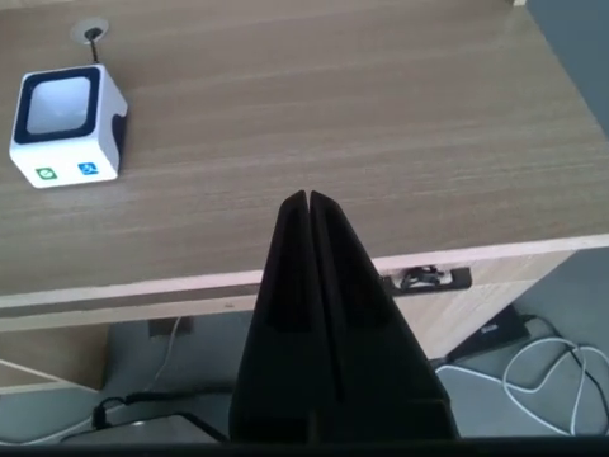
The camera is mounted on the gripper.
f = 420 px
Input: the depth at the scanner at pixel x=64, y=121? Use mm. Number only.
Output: 394
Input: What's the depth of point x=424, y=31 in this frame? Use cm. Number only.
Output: 51.6
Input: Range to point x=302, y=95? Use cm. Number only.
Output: 46.8
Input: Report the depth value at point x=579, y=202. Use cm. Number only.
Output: 40.2
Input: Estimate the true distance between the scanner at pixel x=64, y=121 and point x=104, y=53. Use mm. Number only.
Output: 164
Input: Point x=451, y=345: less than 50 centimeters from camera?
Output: No.
